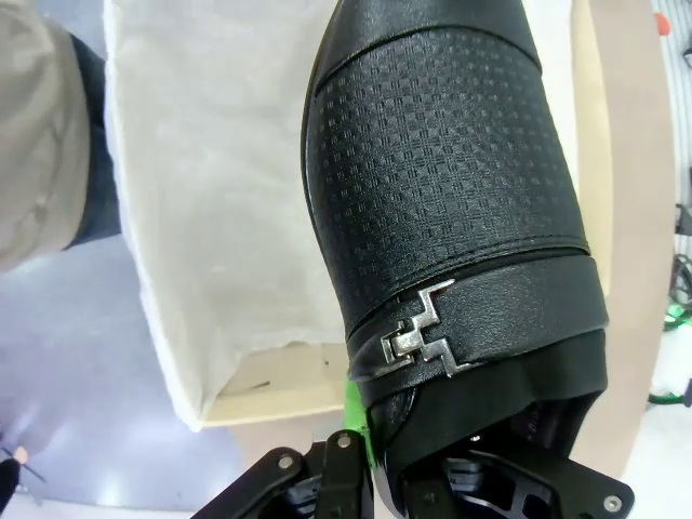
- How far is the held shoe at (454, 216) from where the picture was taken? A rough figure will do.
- Roughly 9 centimeters.
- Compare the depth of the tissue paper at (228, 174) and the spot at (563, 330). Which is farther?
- I think the tissue paper at (228, 174).
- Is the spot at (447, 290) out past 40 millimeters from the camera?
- Yes.
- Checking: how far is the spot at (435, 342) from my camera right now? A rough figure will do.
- 9 centimeters, roughly.
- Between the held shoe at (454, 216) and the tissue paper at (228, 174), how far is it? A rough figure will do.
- Close to 28 centimeters.
